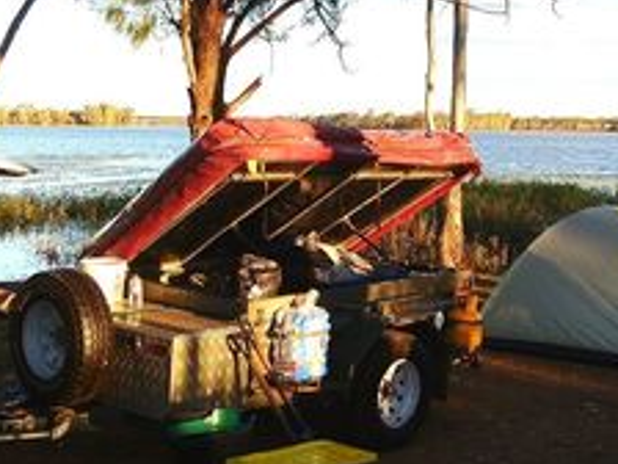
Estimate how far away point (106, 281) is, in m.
7.609
